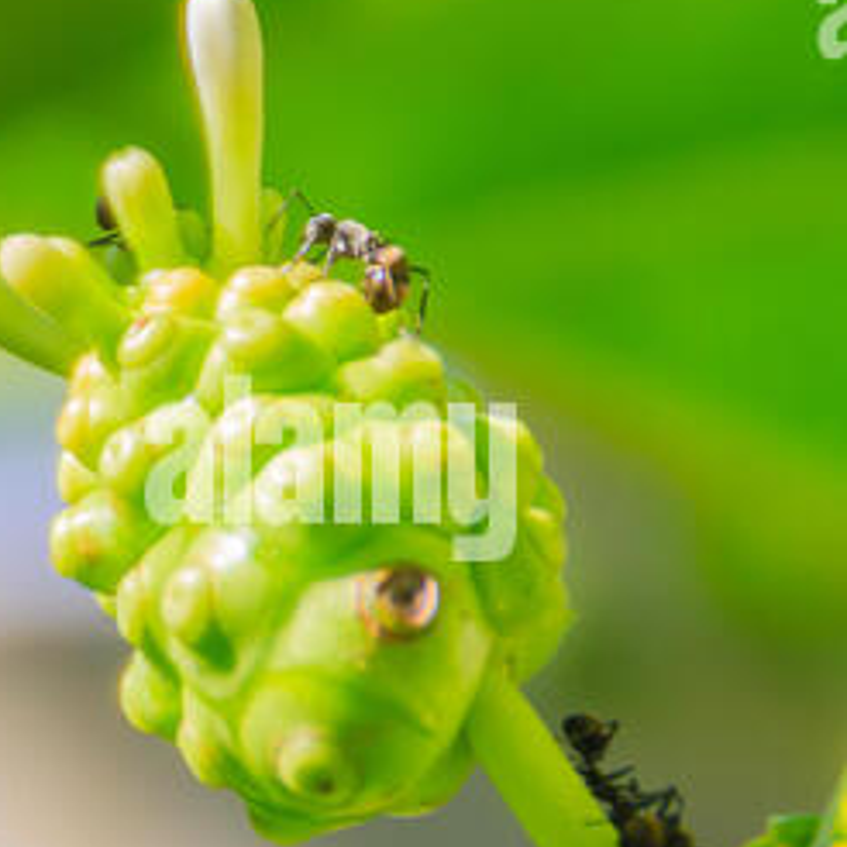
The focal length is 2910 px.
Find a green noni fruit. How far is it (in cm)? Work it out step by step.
Position in the image: (266, 476)
Opposite edges: (108, 166), (438, 800)
Span in the image = sqrt((438 - 108)^2 + (800 - 166)^2) = 715 px
Physical span ≈ 2.7 cm
Distance = focal length * physical span / span in the image = 2910 * 2.7 / 715 = 11.0 cm
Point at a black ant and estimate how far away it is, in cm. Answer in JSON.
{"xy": [635, 803], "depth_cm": 13.7}
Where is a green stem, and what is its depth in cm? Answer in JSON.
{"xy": [580, 834], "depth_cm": 11.8}
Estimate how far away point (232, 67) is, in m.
0.121
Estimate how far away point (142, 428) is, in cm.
11.1
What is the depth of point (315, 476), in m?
0.106
